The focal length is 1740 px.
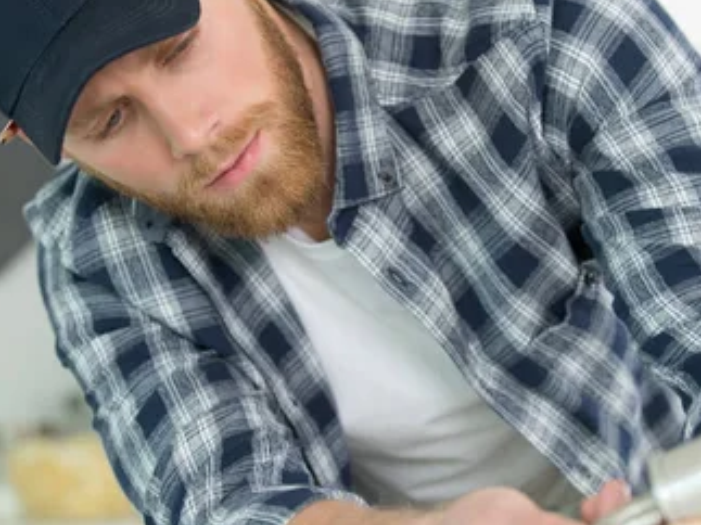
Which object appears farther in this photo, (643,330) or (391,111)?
(391,111)

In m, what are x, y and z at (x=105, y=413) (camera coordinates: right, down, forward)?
(-0.19, 0.12, 1.38)

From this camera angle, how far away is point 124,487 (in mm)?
1435

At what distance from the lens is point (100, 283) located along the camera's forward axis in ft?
4.67

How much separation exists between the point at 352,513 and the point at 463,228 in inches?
14.6

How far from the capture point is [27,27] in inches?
45.4

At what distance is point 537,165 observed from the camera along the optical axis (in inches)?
52.1

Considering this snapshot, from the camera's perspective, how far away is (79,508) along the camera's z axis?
2623 millimetres

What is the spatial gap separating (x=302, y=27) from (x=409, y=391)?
1.01ft

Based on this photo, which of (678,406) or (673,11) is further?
(673,11)

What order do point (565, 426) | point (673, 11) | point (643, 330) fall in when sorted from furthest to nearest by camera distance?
point (673, 11), point (565, 426), point (643, 330)

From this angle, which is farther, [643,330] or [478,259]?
[478,259]

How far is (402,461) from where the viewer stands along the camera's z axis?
1463 mm

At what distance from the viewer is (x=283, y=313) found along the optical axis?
141 centimetres

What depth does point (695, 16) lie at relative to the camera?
8.69ft

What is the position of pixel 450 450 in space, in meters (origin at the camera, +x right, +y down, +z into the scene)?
(0.08, 0.16, 1.44)

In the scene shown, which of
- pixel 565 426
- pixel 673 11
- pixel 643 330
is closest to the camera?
pixel 643 330

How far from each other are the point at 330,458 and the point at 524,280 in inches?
8.3

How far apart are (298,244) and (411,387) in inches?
5.8

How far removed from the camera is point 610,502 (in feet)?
2.59

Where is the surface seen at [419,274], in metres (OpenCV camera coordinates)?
(0.05, 0.01, 1.34)

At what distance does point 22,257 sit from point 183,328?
1.61 metres

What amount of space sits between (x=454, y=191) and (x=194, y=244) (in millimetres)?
215
